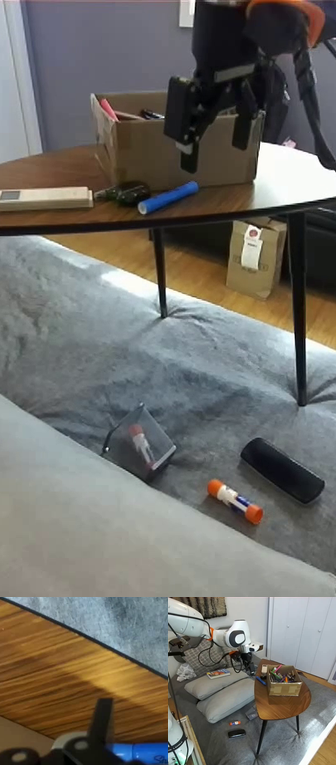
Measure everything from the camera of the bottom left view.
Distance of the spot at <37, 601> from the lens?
30.6 in

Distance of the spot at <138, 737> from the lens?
10.9 in

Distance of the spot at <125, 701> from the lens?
10.3 in

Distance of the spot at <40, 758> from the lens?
4.6 in

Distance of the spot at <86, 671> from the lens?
10.1 in

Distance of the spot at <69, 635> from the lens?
9.7 in

